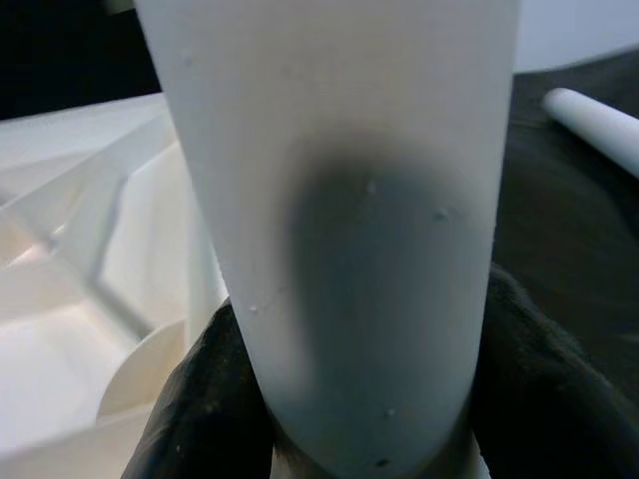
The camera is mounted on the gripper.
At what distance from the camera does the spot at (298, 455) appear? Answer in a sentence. The distance between the lens and the spot at (298, 455) is 6.3 cm.
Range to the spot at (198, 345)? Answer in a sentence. In camera coordinates, the spot at (198, 345) has a depth of 6.9 cm.
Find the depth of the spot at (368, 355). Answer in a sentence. In this image, the depth of the spot at (368, 355) is roughly 5.3 cm.
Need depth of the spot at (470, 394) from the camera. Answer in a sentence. Along the camera's viewing axis, the spot at (470, 394) is 6.4 cm out.
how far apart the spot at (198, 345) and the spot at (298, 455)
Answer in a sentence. The vector from the spot at (198, 345) to the spot at (298, 455) has a length of 2.4 cm.
